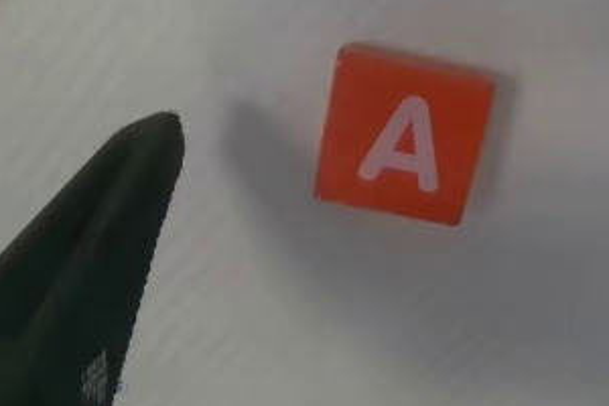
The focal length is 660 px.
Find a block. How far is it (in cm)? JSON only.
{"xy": [404, 137], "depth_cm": 12.5}
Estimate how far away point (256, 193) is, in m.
0.147
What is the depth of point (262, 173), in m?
0.145
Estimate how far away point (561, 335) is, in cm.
15.5
